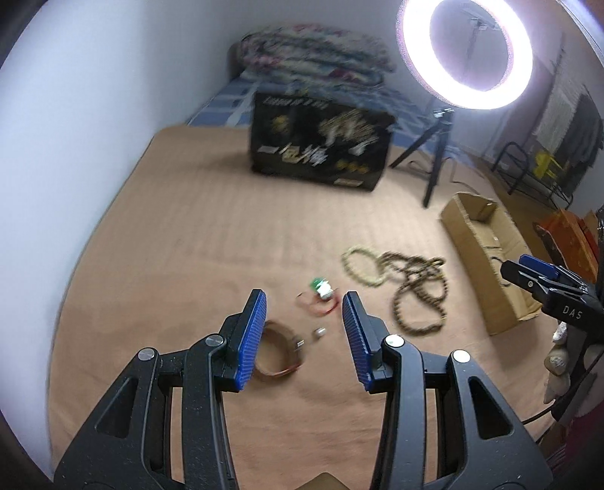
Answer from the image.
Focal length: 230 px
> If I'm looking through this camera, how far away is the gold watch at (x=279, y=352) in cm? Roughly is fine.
22 cm.
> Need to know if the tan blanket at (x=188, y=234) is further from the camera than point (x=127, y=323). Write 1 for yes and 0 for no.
1
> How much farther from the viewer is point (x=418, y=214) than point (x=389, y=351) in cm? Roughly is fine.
32 cm.
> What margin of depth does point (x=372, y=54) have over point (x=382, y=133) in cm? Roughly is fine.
42 cm.
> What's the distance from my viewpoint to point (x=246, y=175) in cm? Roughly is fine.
39 cm.
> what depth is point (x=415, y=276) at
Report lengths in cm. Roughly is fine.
30 cm.
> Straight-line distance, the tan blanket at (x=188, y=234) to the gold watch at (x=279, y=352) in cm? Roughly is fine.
20 cm.
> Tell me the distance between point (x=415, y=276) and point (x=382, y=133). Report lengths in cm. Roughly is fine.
23 cm.
